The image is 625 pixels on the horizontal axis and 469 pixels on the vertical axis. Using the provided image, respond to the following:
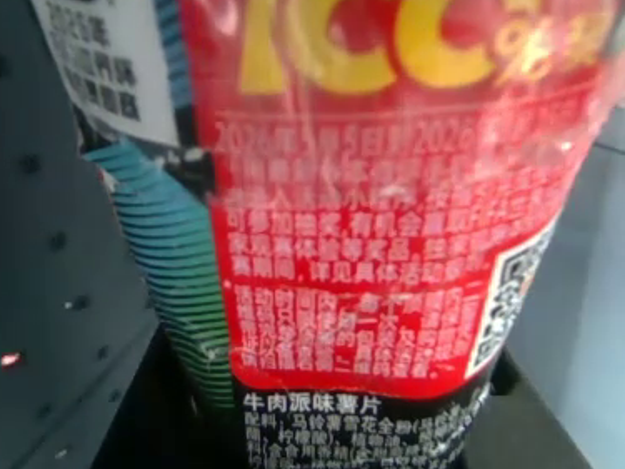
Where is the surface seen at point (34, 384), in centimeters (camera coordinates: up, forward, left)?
(-4.3, 15.1, 8.0)

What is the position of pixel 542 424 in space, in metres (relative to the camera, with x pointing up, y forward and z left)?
(-0.027, 0.079, -0.032)

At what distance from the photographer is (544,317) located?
0.933ft

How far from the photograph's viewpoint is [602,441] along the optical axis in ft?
0.758

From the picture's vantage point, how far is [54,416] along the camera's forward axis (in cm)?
16.3

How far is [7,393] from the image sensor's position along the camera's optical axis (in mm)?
142

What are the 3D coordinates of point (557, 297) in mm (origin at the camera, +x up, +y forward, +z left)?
(-34, 297, -128)

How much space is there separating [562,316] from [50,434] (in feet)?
0.797

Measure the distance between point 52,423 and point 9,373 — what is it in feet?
0.104

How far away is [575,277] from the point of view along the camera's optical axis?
0.312 m

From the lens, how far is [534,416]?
0.080 metres

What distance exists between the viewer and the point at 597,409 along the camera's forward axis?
24.4 cm

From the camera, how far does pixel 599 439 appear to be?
232 millimetres

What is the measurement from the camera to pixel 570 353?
26.8cm
